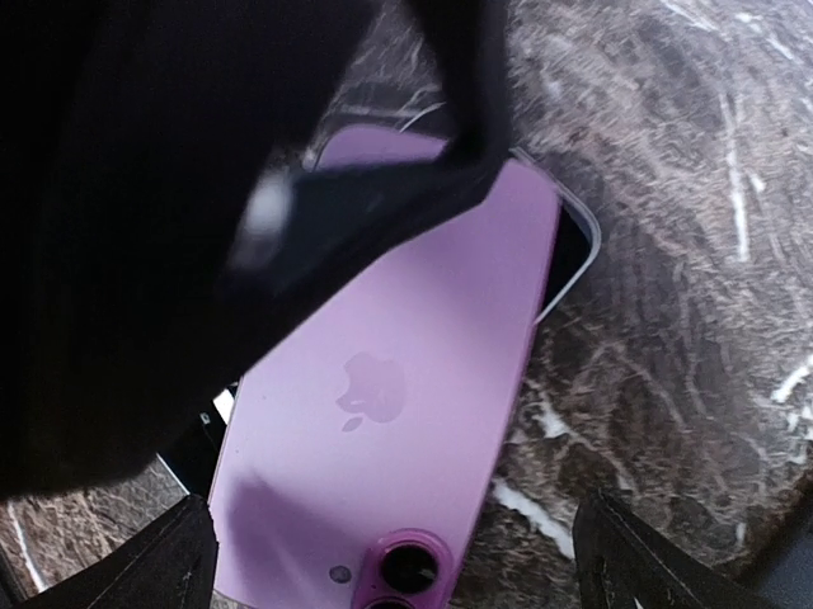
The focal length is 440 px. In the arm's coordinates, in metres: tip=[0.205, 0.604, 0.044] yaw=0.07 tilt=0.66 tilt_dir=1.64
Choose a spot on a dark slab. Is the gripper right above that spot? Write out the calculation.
Dark slab: pixel (667, 108)
Going straight down, the gripper lands at: (396, 518)
Error right in the picture ≈ 0.113 m
Error up in the picture ≈ 0.140 m
Picture right, in the arm's axes = (cos(yaw), sin(yaw)) = (cos(0.07), sin(0.07)) = (0.998, 0.070)
Picture up, in the arm's axes = (-sin(yaw), cos(yaw)) = (-0.070, 0.998)
Move = error right × picture right + error up × picture up = 0.113 × (0.998, 0.070) + 0.140 × (-0.070, 0.998) = (0.103, 0.148) m
Target = tip + move = (0.205, 0.604) + (0.103, 0.148) = (0.308, 0.752) m
Length of the move = √(0.103² + 0.148²) = 0.180 m
Lined up (within 0.02 m)? 0.180 ≥ 0.02, so no
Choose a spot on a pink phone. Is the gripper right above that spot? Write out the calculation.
Pink phone: pixel (365, 432)
Going straight down, the gripper lands at: (396, 518)
Error right in the picture ≈ -0.007 m
Error up in the picture ≈ 0.023 m
Picture right, in the arm's axes = (cos(yaw), sin(yaw)) = (cos(0.07), sin(0.07)) = (0.998, 0.070)
Picture up, in the arm's axes = (-sin(yaw), cos(yaw)) = (-0.070, 0.998)
Move = error right × picture right + error up × picture up = -0.007 × (0.998, 0.070) + 0.023 × (-0.070, 0.998) = (-0.009, 0.022) m
Target = tip + move = (0.205, 0.604) + (-0.009, 0.022) = (0.196, 0.626) m
Length of the move = √((-0.009)² + 0.022²) = 0.024 m
Lined up (within 0.02 m)? 0.024 ≥ 0.02, so no
